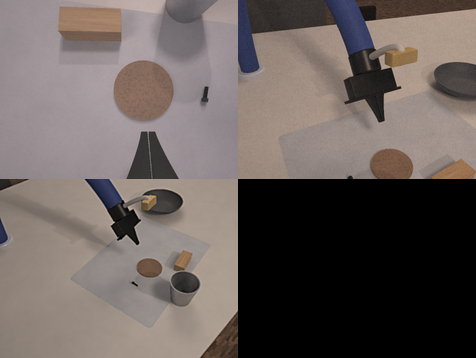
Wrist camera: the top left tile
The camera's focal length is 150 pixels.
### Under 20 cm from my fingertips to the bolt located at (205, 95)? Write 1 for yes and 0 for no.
1

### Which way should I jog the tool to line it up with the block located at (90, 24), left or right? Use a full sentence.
Compared with the jaws, the block located at (90, 24) is off to the left.

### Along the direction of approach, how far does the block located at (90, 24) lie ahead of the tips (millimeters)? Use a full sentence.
In the gripper's forward direction, the gap from the tips to the block located at (90, 24) measures 125 mm.

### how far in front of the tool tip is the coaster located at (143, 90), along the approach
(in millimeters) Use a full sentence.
To be level with the coaster located at (143, 90), the gripper must still advance 92 mm.

